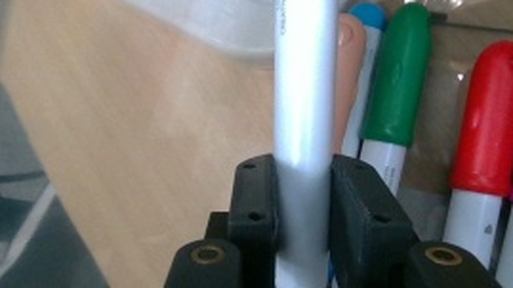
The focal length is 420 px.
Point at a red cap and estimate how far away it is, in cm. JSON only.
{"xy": [500, 73], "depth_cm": 12.6}
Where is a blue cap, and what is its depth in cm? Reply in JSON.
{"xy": [367, 10], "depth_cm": 14.5}
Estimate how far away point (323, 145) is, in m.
0.095
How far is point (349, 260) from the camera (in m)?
0.082
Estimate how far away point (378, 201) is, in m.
0.082
